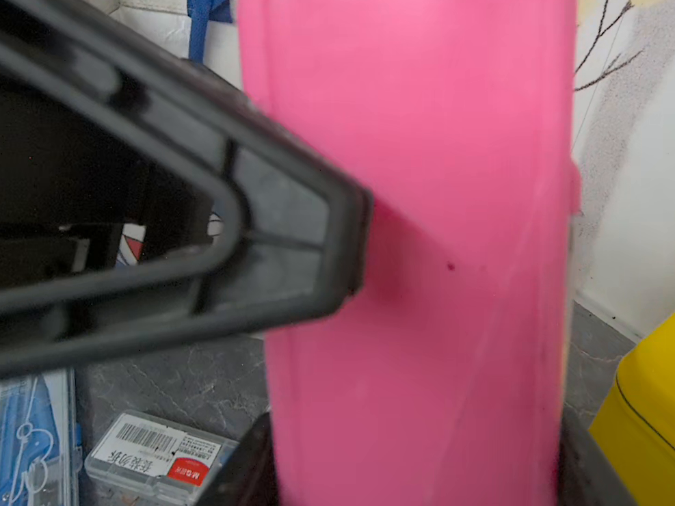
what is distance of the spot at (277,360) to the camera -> 0.080 meters
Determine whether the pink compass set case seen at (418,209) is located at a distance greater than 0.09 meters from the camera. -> no
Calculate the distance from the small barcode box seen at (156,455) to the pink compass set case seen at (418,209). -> 0.341 meters
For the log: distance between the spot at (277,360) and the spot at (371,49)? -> 0.048 meters
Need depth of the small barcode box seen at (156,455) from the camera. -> 0.355 meters
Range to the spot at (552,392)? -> 0.073 meters
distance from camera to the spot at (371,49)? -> 0.062 meters
